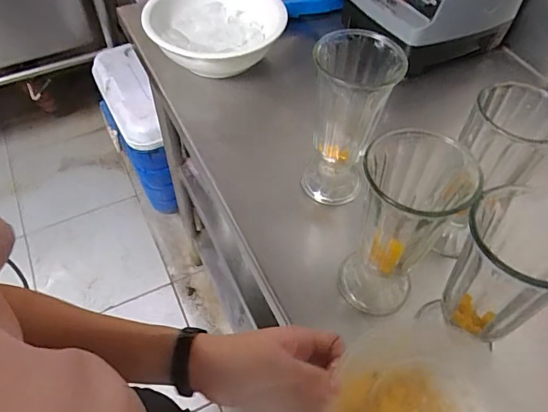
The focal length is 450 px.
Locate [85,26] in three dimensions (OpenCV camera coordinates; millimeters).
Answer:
(-626, -594, 1476)

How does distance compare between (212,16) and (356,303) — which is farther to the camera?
(212,16)

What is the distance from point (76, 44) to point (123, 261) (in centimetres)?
74.9

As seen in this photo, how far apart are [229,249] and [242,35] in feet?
1.531

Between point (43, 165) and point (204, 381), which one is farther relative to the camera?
point (43, 165)

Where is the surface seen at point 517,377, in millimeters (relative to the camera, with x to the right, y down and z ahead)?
(355, 250, 649)

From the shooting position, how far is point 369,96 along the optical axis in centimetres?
41.0

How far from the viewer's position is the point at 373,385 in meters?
0.381

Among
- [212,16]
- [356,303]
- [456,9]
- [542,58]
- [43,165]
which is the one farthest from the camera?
[43,165]

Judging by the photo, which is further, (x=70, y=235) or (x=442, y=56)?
(x=70, y=235)

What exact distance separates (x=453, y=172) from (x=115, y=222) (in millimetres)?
1441

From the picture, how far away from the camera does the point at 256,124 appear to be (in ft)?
2.256

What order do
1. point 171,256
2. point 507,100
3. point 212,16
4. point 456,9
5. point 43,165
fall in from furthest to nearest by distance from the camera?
point 43,165 > point 171,256 > point 212,16 > point 456,9 > point 507,100

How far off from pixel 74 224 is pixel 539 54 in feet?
4.983

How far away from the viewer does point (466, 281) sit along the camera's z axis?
1.189 feet

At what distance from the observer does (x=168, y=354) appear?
33.1cm

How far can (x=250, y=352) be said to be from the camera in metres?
0.331

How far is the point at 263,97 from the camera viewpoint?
660mm

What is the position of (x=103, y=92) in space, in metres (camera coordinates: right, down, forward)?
(-0.498, -0.332, 1.304)

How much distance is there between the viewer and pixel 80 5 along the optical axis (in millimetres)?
1425

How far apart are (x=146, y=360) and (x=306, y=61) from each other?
472mm

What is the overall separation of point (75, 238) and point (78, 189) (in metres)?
0.212

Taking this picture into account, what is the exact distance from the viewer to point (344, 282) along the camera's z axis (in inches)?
18.83
